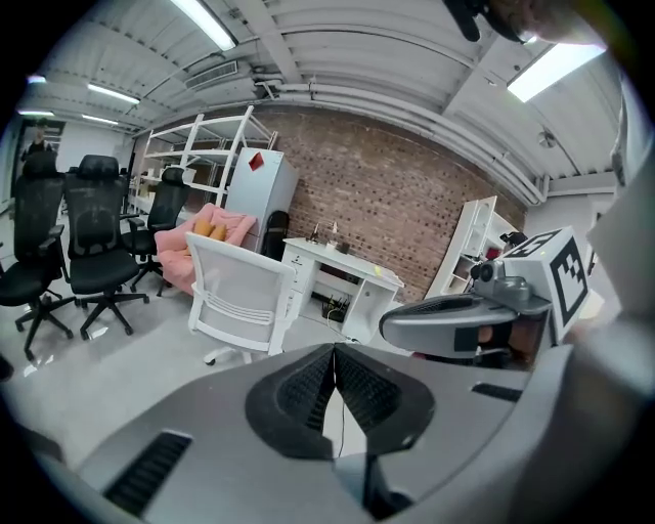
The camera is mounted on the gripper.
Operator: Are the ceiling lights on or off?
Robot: On
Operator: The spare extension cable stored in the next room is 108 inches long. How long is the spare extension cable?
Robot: 108 inches
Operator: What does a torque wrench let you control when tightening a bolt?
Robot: The amount of torque applied
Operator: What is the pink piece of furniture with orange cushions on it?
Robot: A padded armchair or small sofa
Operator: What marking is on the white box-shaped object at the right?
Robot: It has a black and white square marker pattern on its side.
Operator: How far off is the spot at (x=368, y=144) from whoever took this picture? (Unit: m)
Robot: Roughly 1.61 m.
Operator: What's the camera's distance to the brick wall at (x=409, y=201)? (Unit: m)
Robot: Roughly 1.66 m.
